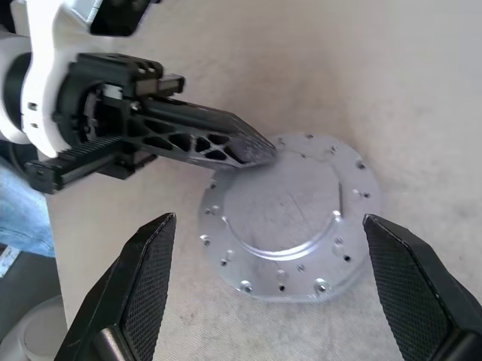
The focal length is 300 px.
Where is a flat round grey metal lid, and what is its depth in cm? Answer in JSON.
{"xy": [291, 218], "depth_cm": 14.6}
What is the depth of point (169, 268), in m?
0.091
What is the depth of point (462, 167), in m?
0.158
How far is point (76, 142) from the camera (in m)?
0.144
